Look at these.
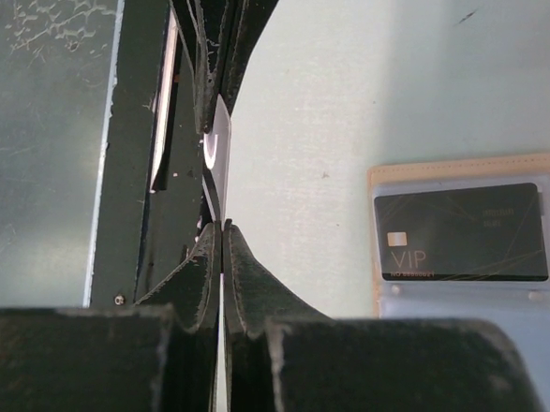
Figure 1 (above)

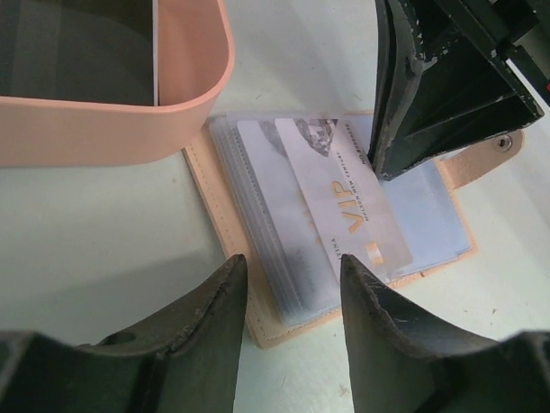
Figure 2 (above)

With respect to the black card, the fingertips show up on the right side of the frame.
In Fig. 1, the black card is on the right.
